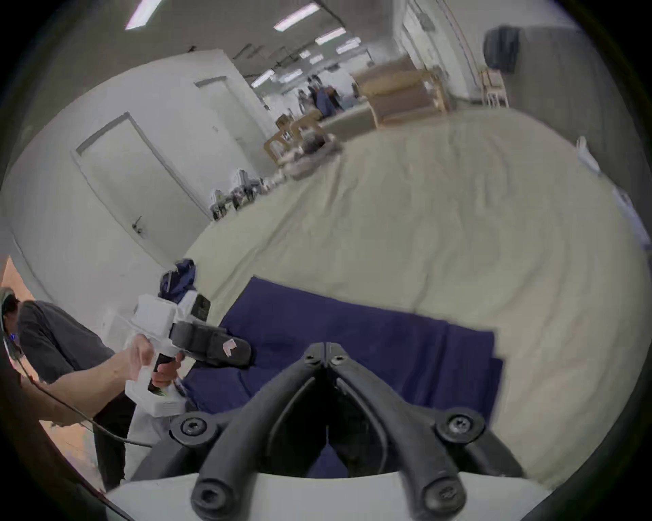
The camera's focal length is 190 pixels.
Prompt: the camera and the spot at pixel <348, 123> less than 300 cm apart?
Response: yes

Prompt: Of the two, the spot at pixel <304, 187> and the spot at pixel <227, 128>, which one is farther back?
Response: the spot at pixel <227, 128>

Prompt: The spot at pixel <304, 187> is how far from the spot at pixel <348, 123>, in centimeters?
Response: 152.6 cm

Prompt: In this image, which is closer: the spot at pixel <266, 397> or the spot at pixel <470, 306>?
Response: the spot at pixel <266, 397>

